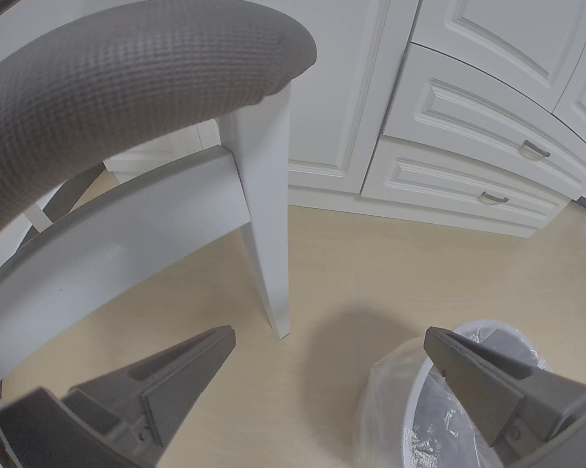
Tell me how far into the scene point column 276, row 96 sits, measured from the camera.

Estimated at 0.072 m.

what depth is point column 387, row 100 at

Looks like 0.325 m.

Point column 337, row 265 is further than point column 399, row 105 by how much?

That's about 0.176 m.

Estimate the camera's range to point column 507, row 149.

Maybe 0.307 m.

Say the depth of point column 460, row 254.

Around 0.509 m.

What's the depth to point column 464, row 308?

About 0.406 m.

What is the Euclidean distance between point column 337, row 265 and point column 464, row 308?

That's roughly 0.353 m.

